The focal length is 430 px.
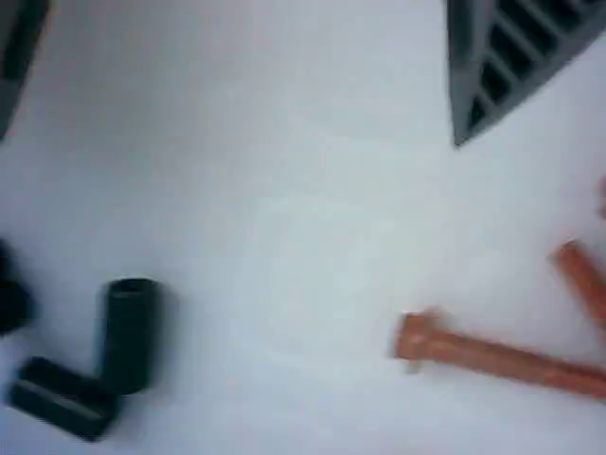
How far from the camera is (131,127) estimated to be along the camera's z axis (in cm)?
25.3

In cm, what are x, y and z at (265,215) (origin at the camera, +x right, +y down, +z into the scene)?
(-1.6, -0.4, 25.9)

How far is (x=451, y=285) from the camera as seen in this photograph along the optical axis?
0.261m

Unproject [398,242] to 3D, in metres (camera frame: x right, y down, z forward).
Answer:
(0.064, 0.012, 0.262)

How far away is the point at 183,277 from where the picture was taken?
250mm

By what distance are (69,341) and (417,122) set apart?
0.236m

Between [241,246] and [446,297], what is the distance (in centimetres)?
12.7

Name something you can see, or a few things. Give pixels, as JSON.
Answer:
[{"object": "bolt", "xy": [491, 356]}]

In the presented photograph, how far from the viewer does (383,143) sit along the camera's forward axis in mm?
265

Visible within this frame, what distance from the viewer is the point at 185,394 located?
0.240 metres

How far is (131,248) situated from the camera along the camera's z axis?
246 mm

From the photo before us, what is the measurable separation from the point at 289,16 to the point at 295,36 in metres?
0.013

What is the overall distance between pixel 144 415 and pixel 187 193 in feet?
0.410

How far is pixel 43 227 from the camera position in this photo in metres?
0.239

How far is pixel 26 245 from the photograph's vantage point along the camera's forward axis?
23.5 cm
